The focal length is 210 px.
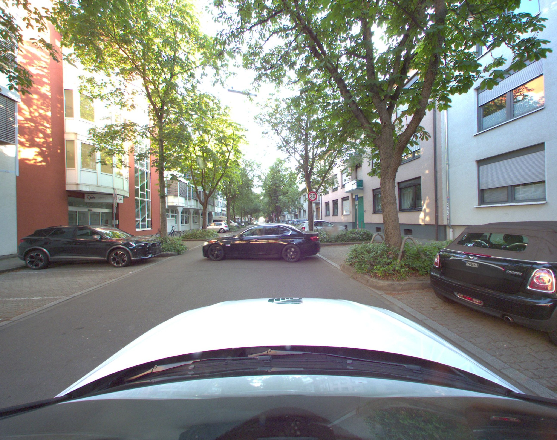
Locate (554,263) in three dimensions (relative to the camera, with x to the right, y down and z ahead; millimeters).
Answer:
(3150, 510, 2409)

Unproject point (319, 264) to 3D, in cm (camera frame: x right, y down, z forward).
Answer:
(129, 155, 716)

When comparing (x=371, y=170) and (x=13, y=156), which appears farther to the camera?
(x=13, y=156)

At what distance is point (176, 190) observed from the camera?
23.8 m

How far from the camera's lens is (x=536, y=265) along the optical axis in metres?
2.43

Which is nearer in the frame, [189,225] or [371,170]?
[371,170]

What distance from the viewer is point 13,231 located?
903cm

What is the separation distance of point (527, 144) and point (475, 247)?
7254 mm

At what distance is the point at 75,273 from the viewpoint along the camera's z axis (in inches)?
267

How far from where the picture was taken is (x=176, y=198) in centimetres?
2413

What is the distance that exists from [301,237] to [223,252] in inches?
122

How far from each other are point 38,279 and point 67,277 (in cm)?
63

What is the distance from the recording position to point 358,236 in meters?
12.7

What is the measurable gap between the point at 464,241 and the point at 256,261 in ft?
19.5

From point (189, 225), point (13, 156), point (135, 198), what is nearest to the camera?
point (13, 156)

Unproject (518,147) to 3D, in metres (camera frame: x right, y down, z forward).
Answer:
(8.25, -2.45, 7.29)

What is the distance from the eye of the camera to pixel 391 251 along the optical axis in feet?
17.1

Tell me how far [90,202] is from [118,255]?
8.61 meters

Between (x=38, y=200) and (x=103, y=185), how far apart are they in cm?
303

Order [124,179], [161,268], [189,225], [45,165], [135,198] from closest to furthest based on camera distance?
[161,268] < [45,165] < [124,179] < [135,198] < [189,225]

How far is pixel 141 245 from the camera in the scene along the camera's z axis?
8.07m

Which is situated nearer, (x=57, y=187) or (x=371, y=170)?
(x=371, y=170)

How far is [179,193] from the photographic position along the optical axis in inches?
962
